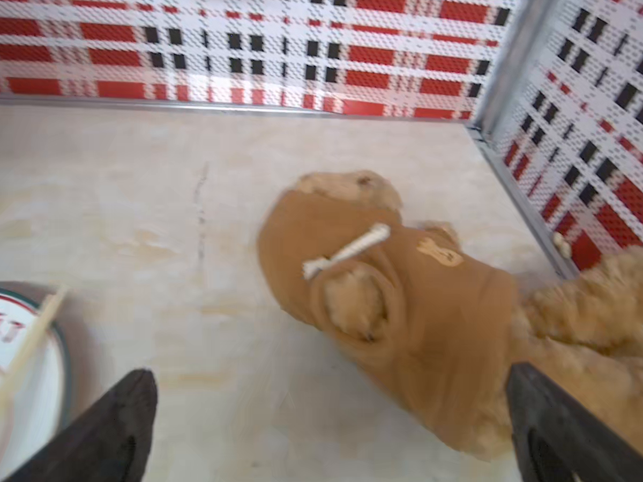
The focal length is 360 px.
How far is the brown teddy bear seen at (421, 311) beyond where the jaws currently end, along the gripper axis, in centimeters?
8.8cm
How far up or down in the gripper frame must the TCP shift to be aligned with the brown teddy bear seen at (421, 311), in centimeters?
5.5cm down
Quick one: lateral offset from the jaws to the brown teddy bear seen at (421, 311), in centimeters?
5.2cm right
